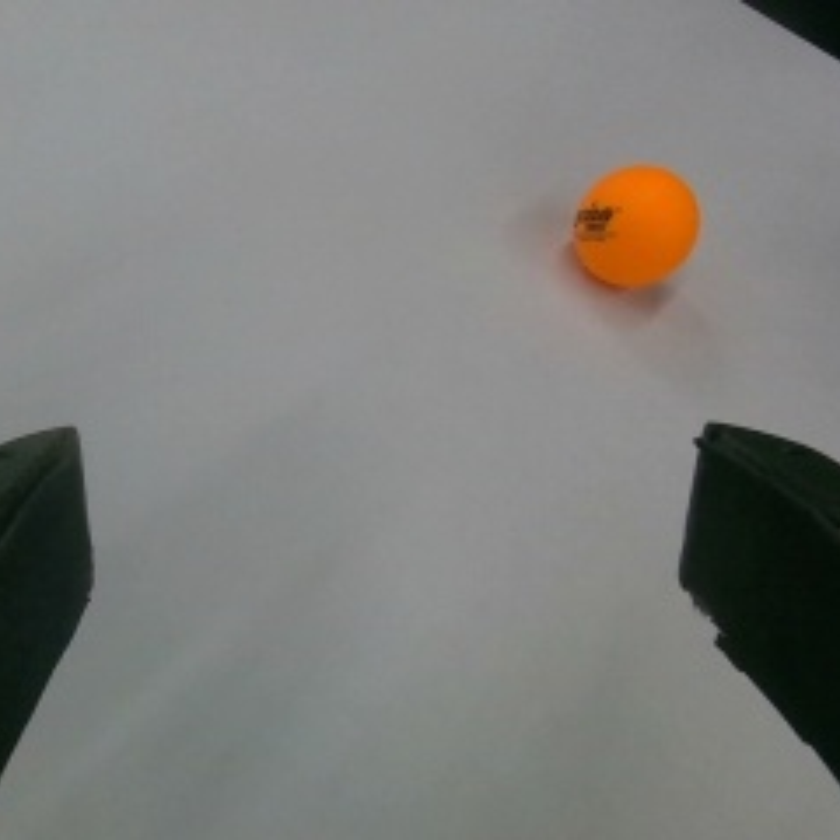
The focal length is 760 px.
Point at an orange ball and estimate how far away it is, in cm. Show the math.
Position in the image: (638, 218)
Edge pixels: (575, 225), (698, 225)
Span in pixels = 698 - 575 = 123 px
Real span: about 3.8 cm
Distance from the camera = focal length * real span / span in pixels = 760 * 3.8 / 123 = 23.5 cm
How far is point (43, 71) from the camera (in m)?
0.267
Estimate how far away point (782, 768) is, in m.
0.183
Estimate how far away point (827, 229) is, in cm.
31.7
